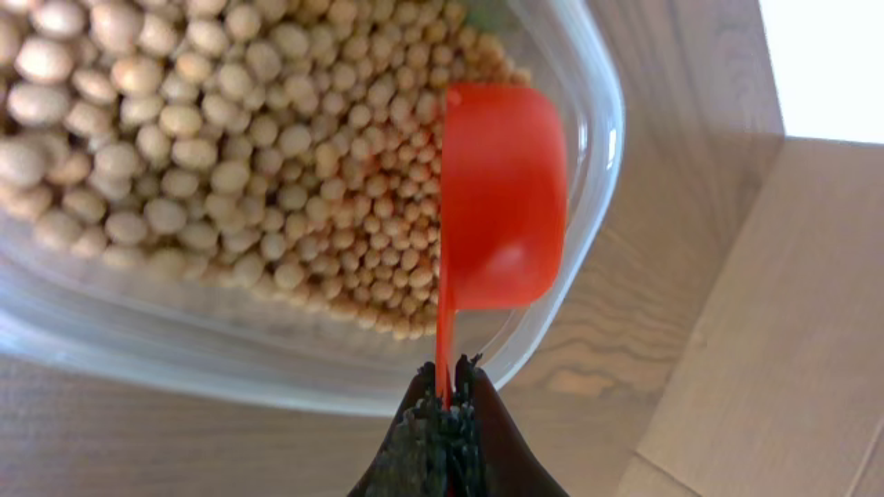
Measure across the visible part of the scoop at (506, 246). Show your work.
Actual span ≈ 2.7 cm
Edges: (442, 244), (560, 248)
Span in the image = sqrt((560 - 442)^2 + (248 - 244)^2) = 118 px
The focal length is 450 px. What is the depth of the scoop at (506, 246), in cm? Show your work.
Depth = focal length * actual span / span in the image = 450 * 2.7 / 118 = 10.3 cm
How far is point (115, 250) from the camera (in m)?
0.08
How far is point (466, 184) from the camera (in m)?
0.10
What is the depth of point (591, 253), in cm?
31.1
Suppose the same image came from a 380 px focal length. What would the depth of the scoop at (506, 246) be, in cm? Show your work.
Depth = focal length * actual span / span in the image = 380 * 2.7 / 118 = 8.7 cm
